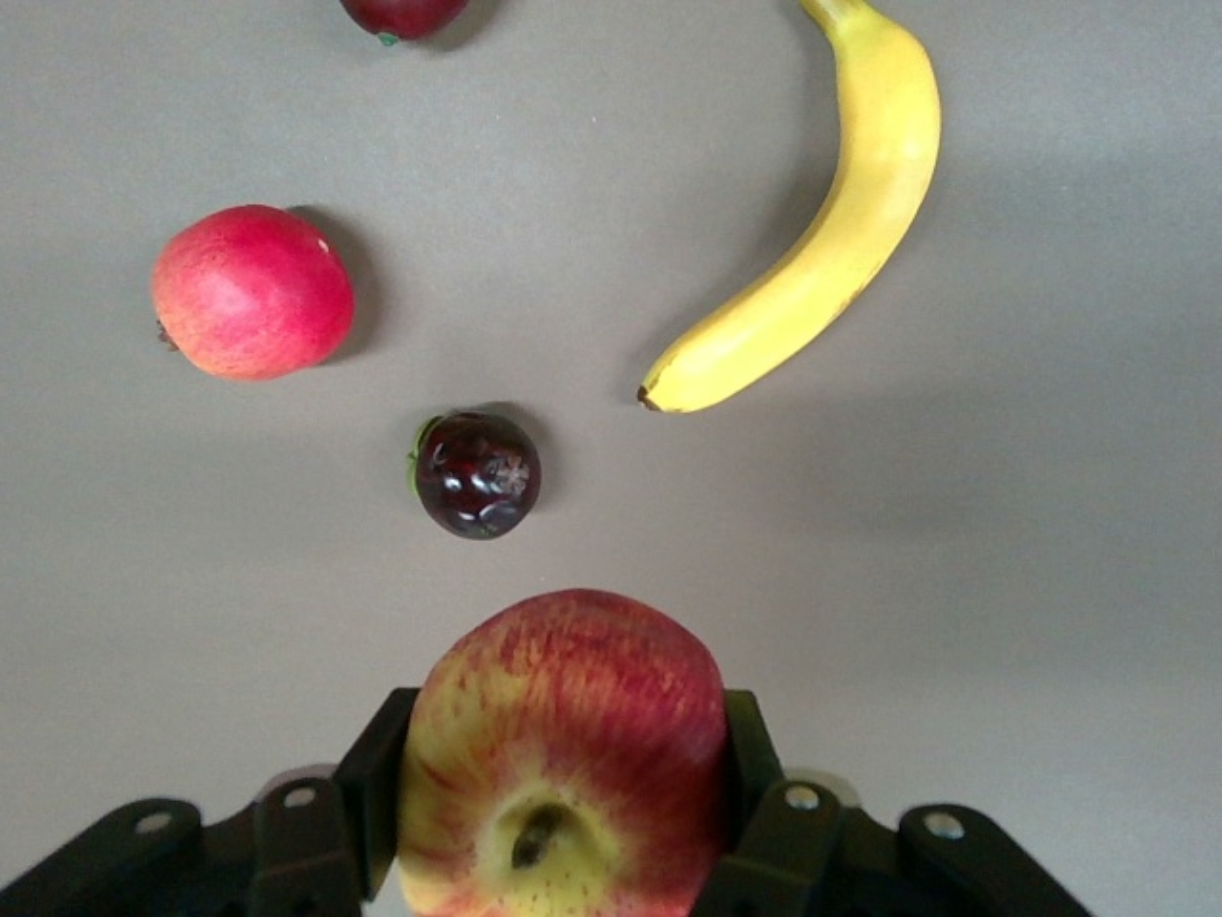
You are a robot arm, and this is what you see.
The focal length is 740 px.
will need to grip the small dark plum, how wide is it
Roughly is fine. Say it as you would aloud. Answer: six centimetres
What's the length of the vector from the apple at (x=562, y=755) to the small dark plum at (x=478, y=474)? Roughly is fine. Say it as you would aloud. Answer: twenty-three centimetres
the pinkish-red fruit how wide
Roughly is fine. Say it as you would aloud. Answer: eight centimetres
